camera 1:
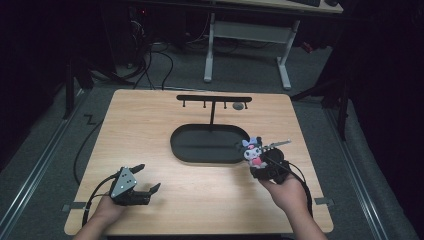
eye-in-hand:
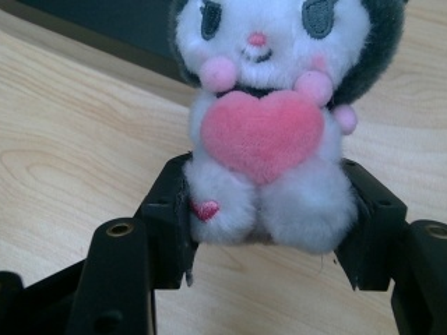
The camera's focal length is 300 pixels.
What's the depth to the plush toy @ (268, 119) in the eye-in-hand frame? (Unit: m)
0.07 m
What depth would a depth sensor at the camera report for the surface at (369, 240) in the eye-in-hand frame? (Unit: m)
0.07 m
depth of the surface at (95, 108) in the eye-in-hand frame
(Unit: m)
0.21 m
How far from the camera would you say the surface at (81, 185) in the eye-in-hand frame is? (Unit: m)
0.20 m
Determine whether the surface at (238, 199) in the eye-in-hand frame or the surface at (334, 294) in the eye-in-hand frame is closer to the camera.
the surface at (238, 199) in the eye-in-hand frame
